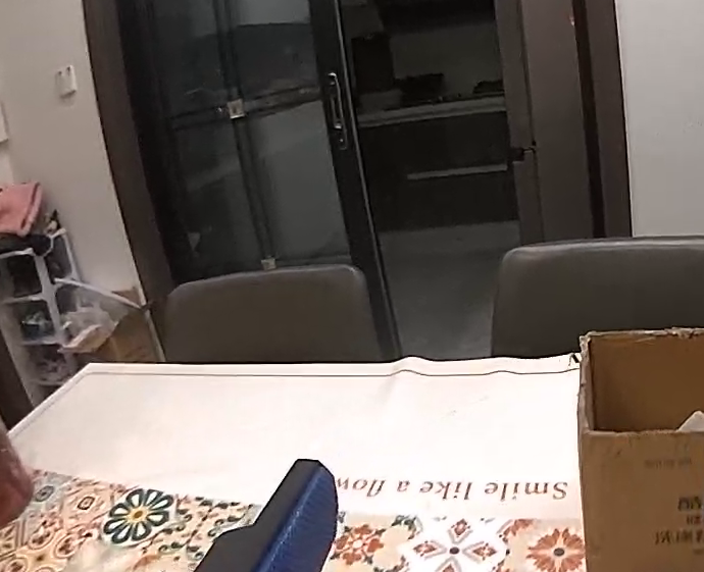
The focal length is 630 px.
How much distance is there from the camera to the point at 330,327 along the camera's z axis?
0.918 m

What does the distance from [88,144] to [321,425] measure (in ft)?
5.230

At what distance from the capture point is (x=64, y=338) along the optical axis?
1990mm

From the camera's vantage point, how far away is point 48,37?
6.042 feet

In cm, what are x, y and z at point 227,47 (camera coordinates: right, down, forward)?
(-40.2, -69.4, 175.6)

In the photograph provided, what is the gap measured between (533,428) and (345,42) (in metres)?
1.307

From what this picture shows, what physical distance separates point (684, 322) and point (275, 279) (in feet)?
1.938

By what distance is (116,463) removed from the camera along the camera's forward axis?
75.8cm

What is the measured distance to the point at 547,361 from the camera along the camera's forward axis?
74.9cm

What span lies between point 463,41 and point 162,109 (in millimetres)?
2220

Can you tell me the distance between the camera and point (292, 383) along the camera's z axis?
2.792 ft

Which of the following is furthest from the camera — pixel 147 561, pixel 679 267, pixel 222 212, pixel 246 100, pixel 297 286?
pixel 222 212

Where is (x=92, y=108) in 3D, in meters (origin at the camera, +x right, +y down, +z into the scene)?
(-0.874, -0.561, 1.873)

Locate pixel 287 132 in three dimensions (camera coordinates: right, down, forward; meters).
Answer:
(-0.202, -0.443, 1.796)

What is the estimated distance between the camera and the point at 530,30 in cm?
154.2

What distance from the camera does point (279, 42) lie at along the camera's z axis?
1694 millimetres

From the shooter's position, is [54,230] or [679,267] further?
[54,230]

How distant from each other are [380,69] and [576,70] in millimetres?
2532

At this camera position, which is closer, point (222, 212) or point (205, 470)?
point (205, 470)

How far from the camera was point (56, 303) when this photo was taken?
201.9 cm

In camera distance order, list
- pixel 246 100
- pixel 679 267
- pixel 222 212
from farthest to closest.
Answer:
pixel 222 212 → pixel 246 100 → pixel 679 267

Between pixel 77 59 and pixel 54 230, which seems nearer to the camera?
pixel 77 59

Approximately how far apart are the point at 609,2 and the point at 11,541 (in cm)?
150.2
